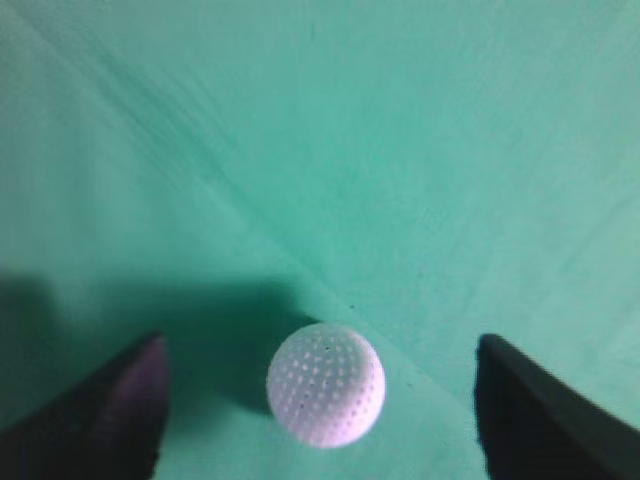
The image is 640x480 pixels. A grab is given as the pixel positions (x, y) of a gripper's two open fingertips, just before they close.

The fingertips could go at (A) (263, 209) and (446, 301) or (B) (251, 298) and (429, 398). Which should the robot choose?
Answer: B

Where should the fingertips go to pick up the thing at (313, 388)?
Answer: [[247, 351], [410, 377]]

